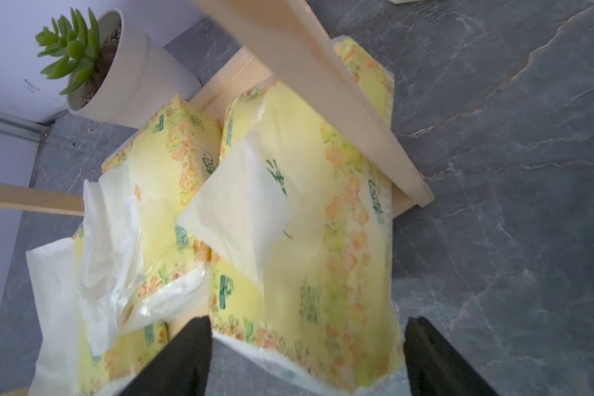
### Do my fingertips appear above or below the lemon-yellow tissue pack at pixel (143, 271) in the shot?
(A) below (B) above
A

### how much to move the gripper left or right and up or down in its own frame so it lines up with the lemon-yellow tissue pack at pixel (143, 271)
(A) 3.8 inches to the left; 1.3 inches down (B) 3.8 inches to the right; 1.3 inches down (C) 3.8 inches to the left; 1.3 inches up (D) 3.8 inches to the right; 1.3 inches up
A

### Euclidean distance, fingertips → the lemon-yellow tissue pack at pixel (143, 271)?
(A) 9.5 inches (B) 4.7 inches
B

